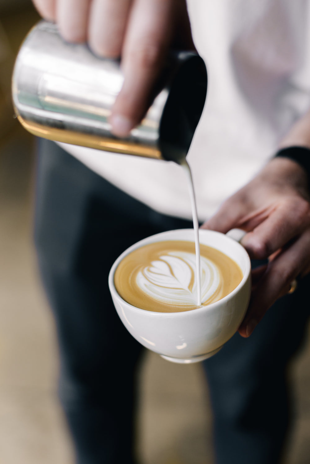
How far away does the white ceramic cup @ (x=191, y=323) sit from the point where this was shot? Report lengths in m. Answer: I'd estimate 0.435 meters.
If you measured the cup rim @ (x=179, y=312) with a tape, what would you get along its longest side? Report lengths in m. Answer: Estimated 0.097 meters.
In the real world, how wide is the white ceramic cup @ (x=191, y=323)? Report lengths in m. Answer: 0.092 meters wide.
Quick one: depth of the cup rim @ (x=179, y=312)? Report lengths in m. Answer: 0.435 meters from the camera.
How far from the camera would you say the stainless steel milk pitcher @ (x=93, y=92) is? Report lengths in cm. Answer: 40.0 centimeters.
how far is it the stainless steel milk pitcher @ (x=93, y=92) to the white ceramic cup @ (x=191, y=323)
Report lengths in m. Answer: 0.159 meters or so.
